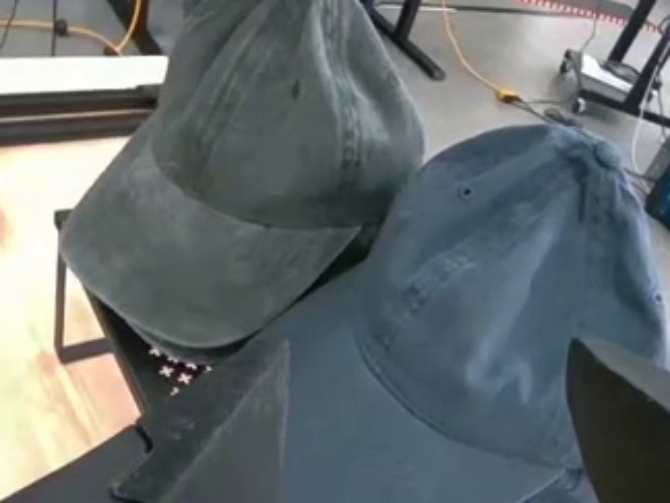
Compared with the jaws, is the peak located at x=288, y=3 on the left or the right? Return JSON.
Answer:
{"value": "left"}
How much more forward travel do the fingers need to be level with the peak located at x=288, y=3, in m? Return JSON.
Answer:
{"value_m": 0.291}
